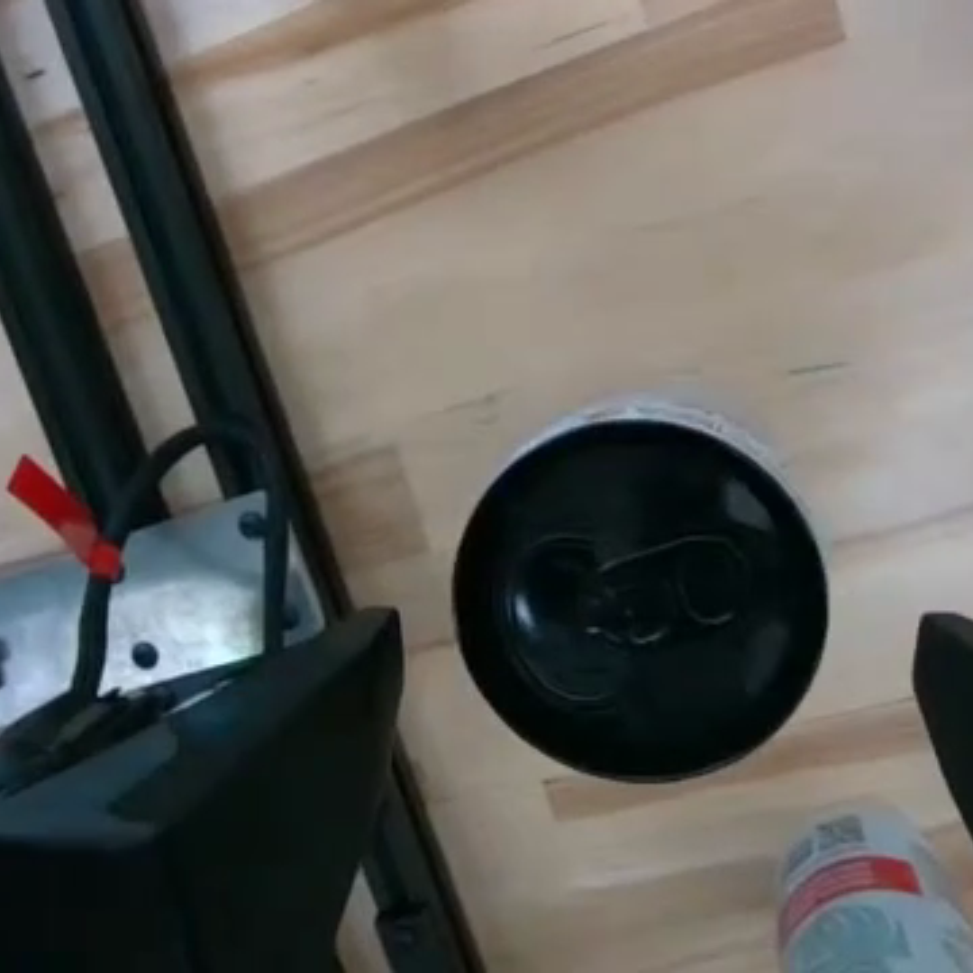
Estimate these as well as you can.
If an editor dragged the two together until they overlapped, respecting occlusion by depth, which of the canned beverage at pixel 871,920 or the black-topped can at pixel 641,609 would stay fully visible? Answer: the black-topped can
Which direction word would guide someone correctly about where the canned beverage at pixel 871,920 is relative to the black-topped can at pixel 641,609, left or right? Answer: right
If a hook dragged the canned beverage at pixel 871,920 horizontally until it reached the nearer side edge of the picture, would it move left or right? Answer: right
